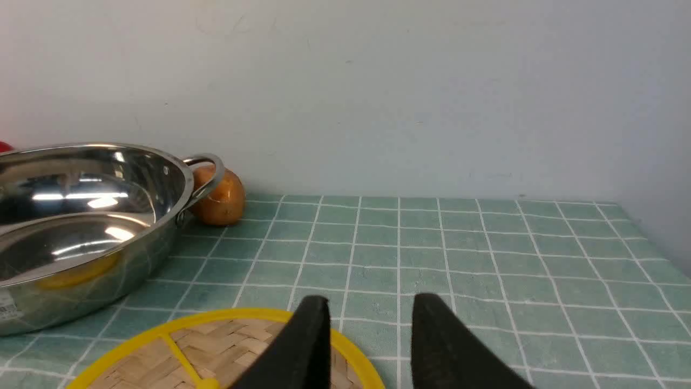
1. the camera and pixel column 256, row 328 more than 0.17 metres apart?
Yes.
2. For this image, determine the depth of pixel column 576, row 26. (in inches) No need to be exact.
~20 inches.
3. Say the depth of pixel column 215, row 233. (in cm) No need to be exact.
~53 centimetres.
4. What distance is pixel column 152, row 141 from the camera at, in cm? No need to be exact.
~60 centimetres.
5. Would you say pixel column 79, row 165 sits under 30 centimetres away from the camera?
No.
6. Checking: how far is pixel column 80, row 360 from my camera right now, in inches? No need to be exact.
~14 inches.
